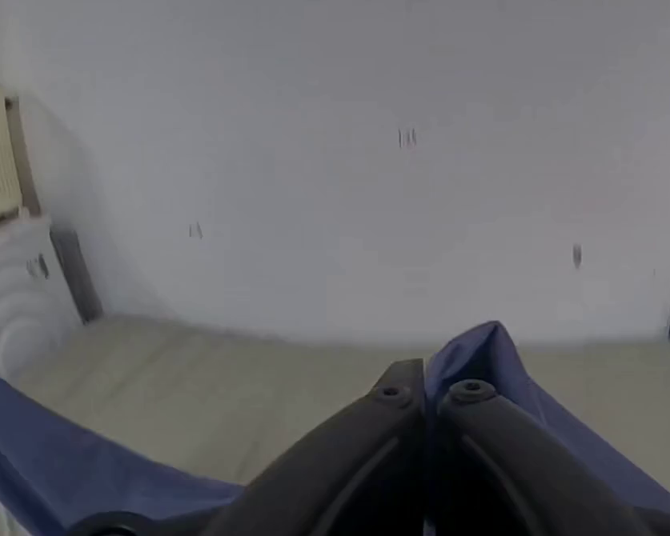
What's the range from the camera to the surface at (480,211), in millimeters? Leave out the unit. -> 910
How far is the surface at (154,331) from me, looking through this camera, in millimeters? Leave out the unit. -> 1323
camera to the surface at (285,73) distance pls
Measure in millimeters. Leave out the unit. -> 948
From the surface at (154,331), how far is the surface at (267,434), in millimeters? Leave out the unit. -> 622
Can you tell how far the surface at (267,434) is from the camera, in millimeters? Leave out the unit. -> 868
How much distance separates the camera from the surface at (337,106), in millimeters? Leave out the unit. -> 934
